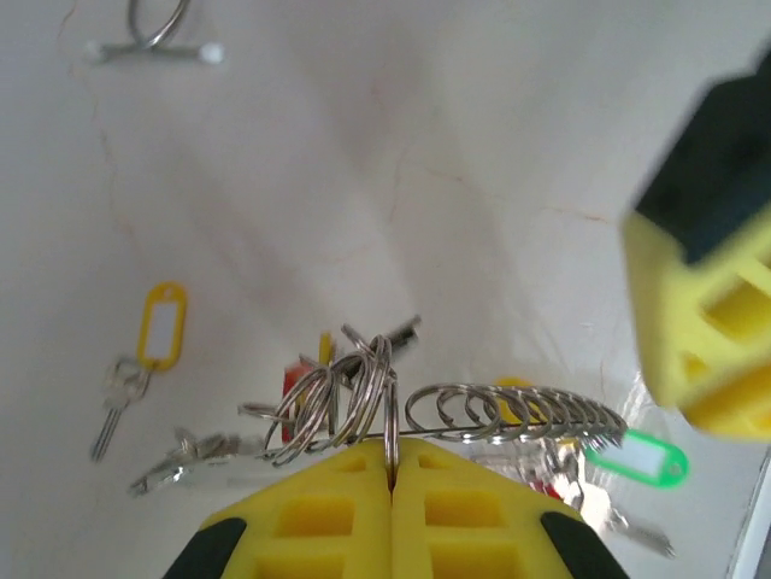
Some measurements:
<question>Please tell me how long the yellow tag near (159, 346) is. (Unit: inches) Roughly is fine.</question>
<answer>approx. 2 inches</answer>
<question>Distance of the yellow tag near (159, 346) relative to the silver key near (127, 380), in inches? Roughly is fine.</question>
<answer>approx. 1 inch</answer>
